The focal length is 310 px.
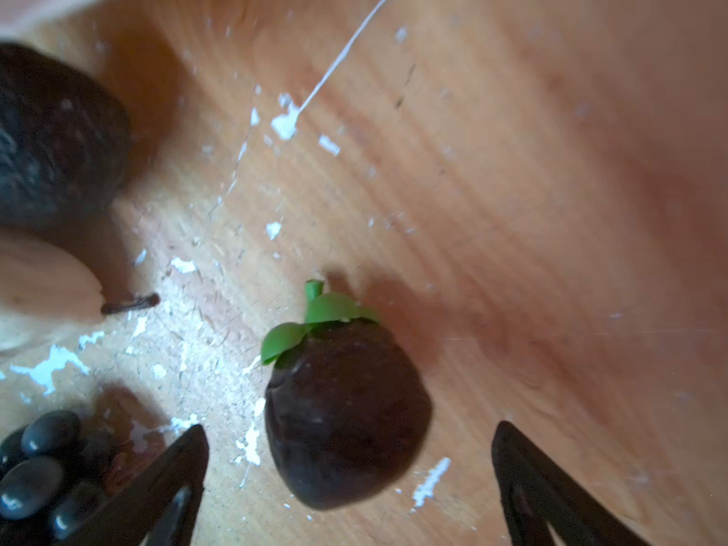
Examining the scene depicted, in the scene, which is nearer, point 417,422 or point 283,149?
point 417,422

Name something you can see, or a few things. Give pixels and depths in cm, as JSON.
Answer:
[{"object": "dark brown round fruit", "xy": [346, 454], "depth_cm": 8.8}]

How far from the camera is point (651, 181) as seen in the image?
0.142m

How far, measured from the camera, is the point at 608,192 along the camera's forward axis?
0.142 metres

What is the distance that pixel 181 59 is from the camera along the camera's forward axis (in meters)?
0.128

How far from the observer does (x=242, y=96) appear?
0.432ft

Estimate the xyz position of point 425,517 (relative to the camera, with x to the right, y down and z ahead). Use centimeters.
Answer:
(3.1, 11.7, 16.1)

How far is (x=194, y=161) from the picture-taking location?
135 mm

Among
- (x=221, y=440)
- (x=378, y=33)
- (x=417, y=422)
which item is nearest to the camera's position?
(x=417, y=422)

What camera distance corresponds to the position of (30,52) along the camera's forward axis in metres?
0.088

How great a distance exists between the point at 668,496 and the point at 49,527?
0.907 ft

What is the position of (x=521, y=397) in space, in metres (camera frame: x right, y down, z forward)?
(0.076, 0.056, 0.154)

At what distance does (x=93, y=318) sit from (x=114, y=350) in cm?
2.6

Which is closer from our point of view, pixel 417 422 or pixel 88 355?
pixel 417 422

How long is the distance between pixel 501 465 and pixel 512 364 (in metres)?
0.064

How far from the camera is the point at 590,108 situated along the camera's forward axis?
137 mm

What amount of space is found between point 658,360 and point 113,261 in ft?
0.860

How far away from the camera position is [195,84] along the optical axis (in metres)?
0.130
